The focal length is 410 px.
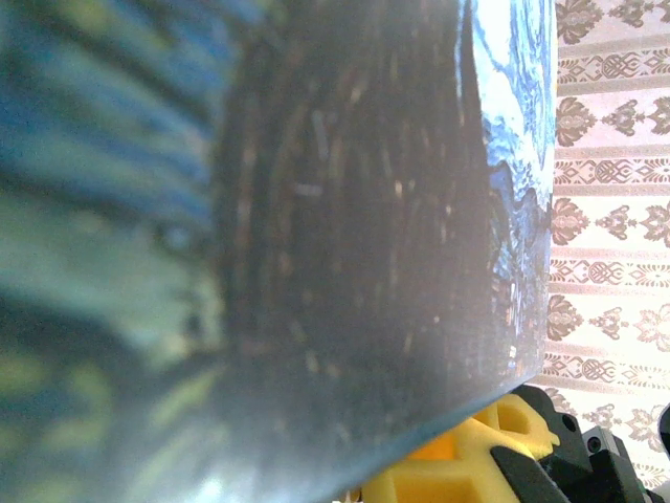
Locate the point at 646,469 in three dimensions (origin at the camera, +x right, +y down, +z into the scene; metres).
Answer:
(0.421, 0.298, 0.553)

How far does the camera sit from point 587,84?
56.1cm

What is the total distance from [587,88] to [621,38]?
7.1 cm

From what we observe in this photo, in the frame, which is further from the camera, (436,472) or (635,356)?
(635,356)

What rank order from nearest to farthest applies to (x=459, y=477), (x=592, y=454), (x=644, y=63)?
(x=459, y=477)
(x=592, y=454)
(x=644, y=63)

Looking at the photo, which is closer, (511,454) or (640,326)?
(511,454)

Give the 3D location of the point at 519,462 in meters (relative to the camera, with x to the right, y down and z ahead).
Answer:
(0.026, 0.031, 0.059)

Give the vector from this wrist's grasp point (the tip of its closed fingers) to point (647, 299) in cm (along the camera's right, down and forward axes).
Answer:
(41.9, 3.0, 45.6)

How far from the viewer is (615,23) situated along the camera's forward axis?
0.545 metres

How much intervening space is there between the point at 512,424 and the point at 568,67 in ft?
1.961

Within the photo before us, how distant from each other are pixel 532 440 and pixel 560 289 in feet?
1.731

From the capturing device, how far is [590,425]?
1.915 feet

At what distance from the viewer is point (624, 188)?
1.810 ft

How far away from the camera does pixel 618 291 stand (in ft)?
1.842

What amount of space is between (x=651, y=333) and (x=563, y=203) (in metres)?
0.211

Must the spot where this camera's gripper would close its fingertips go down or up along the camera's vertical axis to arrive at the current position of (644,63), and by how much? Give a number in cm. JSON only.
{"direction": "up", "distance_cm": 28.4}

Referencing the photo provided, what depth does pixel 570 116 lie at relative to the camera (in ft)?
1.874

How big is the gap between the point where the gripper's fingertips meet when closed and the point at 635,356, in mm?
629

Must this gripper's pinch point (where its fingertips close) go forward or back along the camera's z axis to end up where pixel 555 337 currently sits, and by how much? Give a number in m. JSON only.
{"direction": "forward", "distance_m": 0.501}

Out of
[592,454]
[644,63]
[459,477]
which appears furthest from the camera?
[644,63]

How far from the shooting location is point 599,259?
1.863ft

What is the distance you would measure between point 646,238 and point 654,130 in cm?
14.3

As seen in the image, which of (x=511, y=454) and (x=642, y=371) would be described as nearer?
(x=511, y=454)

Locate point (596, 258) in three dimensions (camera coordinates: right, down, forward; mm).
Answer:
(363, 9, 569)

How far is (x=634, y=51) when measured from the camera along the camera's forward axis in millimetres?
538

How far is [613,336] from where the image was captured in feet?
1.860

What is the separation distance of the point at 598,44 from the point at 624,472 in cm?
61.2
